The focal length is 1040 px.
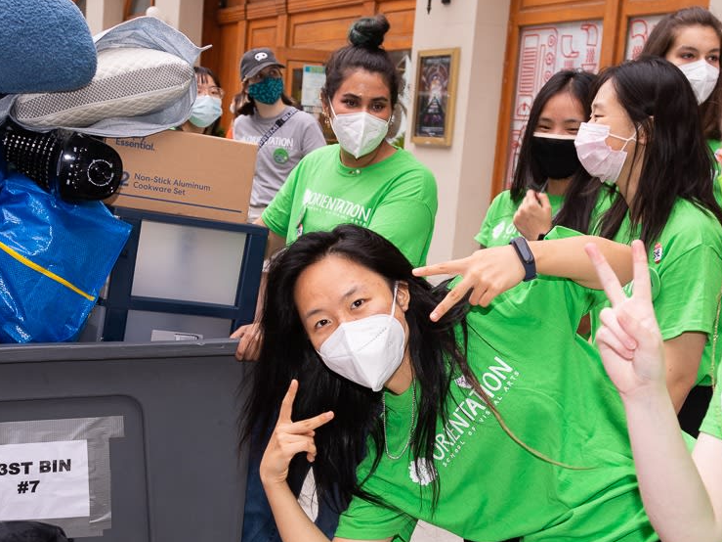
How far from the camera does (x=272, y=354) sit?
6.88 ft

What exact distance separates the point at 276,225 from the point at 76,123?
41.6 inches

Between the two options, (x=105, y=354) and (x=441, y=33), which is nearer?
(x=105, y=354)

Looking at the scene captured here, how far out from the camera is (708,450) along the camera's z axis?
61.8 inches

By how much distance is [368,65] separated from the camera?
325 cm

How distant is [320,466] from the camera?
6.71 feet

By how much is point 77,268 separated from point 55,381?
0.26 meters

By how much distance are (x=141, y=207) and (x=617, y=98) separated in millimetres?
1201

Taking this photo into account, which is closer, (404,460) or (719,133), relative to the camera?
(404,460)

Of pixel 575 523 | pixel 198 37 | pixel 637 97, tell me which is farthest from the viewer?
pixel 198 37

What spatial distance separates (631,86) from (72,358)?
1.38 meters

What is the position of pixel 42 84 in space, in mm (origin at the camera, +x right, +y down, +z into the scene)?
(-713, -414, 2348)

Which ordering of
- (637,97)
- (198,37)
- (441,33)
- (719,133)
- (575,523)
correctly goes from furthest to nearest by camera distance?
(198,37) > (441,33) > (719,133) > (637,97) > (575,523)

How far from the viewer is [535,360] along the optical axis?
1.99 metres

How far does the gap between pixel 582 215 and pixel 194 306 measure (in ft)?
3.38

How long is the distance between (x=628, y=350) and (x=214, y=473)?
1419 mm

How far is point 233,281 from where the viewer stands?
283cm

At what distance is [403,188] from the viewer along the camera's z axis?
308 centimetres

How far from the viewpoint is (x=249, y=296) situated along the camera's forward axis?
111 inches

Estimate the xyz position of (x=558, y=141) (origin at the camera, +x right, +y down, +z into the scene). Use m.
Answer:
(0.47, -0.31, 2.54)

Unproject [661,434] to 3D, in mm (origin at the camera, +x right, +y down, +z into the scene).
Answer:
(404, 221, 1402)

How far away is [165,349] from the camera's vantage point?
2.42 m
